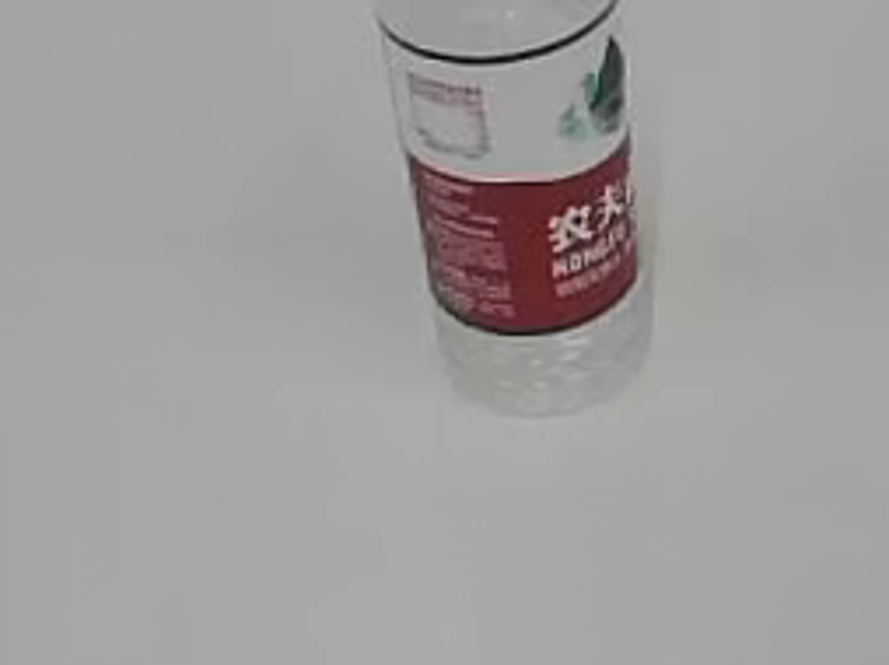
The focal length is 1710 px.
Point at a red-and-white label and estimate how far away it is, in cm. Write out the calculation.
Pixel: (519, 148)
Endpoints: (415, 191), (627, 164)
Size in the image = sqrt((627 - 415)^2 + (191 - 164)^2) = 214 px
True size ≈ 5.6 cm
Depth = focal length * true size / size in the image = 1710 * 5.6 / 214 = 44.7 cm
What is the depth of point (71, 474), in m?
0.500
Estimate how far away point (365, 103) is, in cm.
60.9
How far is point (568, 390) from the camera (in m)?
0.497
